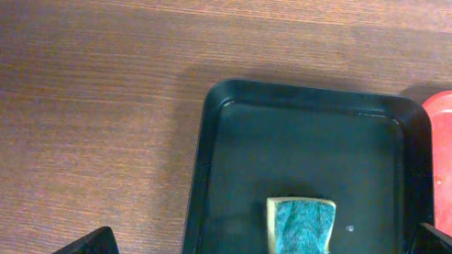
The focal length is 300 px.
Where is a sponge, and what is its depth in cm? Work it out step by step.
Location: (300, 216)
Edges: (269, 248), (327, 248)
Apparent size = 327 - 269 = 58 px
True size: about 4.7 cm
Distance from the camera = focal length * true size / apparent size = 300 * 4.7 / 58 = 24.3 cm
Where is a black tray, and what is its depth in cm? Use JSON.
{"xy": [300, 141], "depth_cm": 27.9}
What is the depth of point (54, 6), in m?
0.317
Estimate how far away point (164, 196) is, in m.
0.268
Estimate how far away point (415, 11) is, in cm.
32.6
